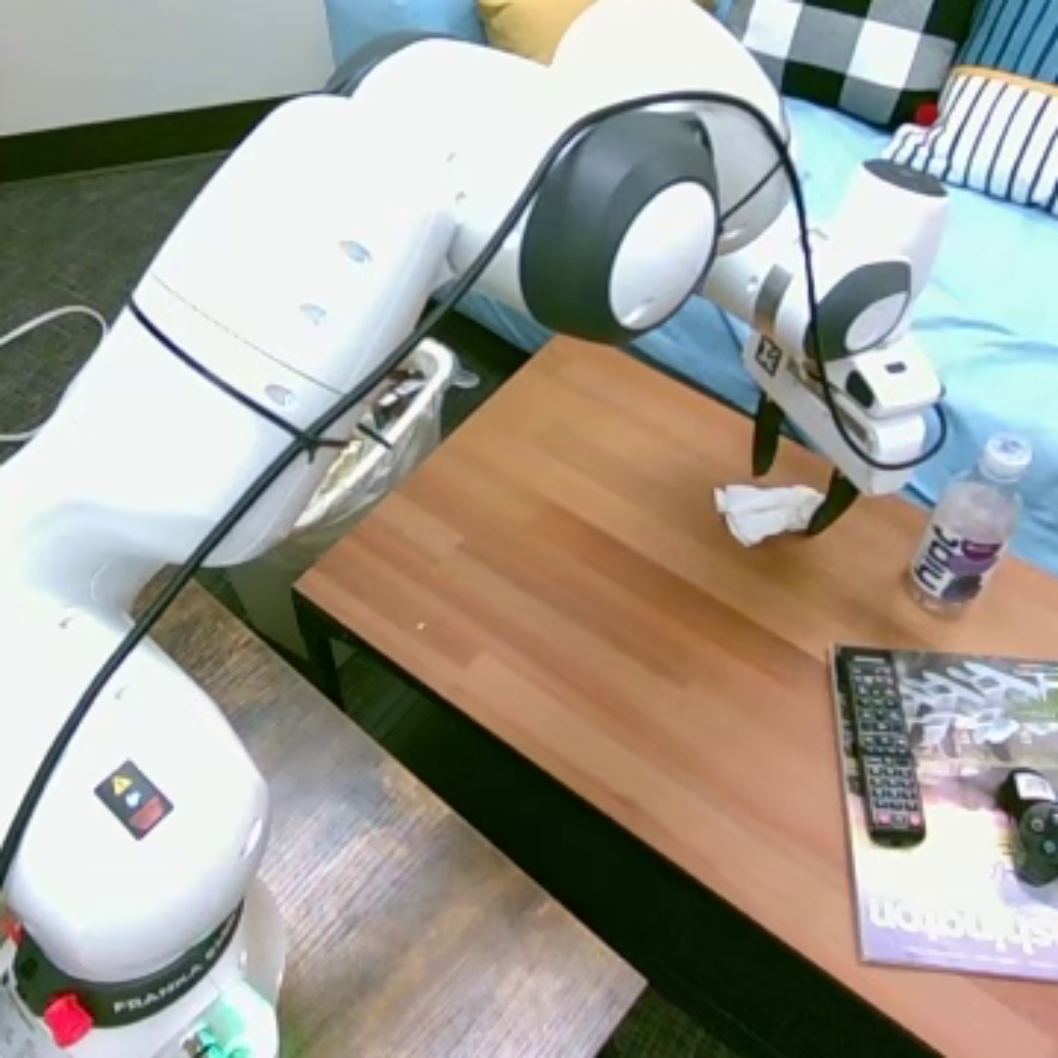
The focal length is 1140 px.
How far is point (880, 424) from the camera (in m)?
0.91
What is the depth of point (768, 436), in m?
1.07
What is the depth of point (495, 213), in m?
0.49
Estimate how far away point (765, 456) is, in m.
1.09
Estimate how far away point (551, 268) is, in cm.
48.1
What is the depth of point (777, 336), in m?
0.85
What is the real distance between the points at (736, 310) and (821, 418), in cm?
17.3
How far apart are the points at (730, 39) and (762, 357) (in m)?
0.52
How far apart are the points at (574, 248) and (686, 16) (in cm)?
16.3
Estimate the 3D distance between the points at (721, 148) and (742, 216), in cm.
6.4
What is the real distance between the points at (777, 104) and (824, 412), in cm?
43.6
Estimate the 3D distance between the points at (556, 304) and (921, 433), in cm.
54.7
